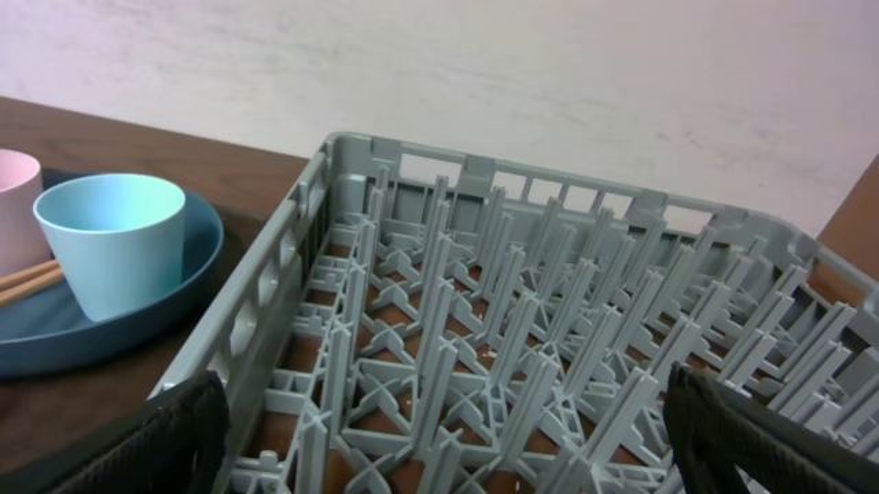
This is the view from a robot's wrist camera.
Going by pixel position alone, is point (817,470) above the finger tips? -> No.
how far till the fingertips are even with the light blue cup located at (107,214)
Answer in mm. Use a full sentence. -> Moving straight along its axis, the tool tip reaches the level of the light blue cup located at (107,214) after 200 millimetres.
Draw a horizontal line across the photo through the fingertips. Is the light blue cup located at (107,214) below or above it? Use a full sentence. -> In the photo, the light blue cup located at (107,214) is above the fingertips.
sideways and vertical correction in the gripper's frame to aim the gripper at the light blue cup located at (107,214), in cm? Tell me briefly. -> Shift 21.8 centimetres left and 3.2 centimetres down.
